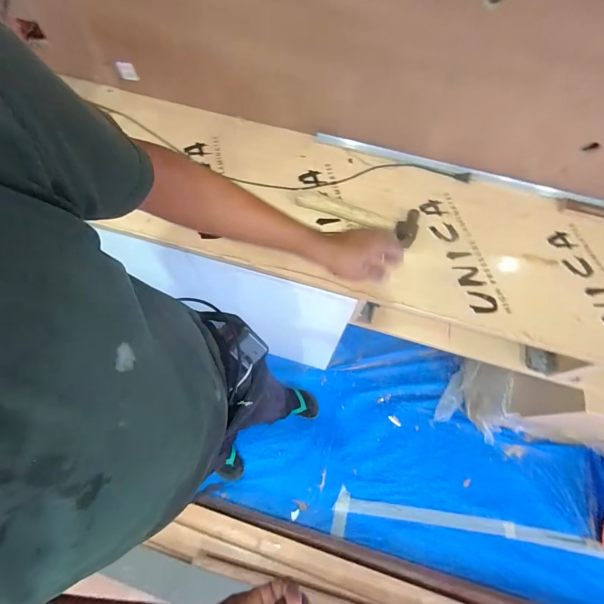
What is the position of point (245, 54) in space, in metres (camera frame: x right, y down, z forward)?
(-0.129, -0.567, 0.728)

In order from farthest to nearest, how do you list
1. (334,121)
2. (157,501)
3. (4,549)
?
(334,121)
(157,501)
(4,549)

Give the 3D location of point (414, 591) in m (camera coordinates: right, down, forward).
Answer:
(0.367, 0.948, 1.039)

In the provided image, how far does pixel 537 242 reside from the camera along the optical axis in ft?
2.374

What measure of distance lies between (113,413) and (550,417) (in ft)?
4.222

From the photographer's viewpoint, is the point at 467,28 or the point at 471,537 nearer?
the point at 467,28

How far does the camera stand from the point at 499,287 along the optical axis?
0.680 m

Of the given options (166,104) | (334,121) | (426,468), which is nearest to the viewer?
(334,121)

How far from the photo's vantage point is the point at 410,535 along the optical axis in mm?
1194

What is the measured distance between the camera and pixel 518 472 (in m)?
1.306

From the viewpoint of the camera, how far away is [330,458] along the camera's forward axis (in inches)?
51.51

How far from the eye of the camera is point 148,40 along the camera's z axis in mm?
748

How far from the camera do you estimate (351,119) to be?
771 millimetres

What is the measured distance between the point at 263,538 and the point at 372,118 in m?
1.299

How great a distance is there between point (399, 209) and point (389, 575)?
1162mm

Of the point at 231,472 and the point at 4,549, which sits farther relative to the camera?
the point at 231,472

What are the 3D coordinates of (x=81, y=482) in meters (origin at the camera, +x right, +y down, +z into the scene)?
(-0.154, 0.126, 0.222)

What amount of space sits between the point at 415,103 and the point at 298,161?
288 millimetres

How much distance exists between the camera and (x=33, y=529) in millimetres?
204

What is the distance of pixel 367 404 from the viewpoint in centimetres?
138.6

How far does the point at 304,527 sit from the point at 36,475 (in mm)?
1254

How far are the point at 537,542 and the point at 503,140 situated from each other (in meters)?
1.452

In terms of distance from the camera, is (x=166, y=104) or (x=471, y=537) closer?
(x=166, y=104)
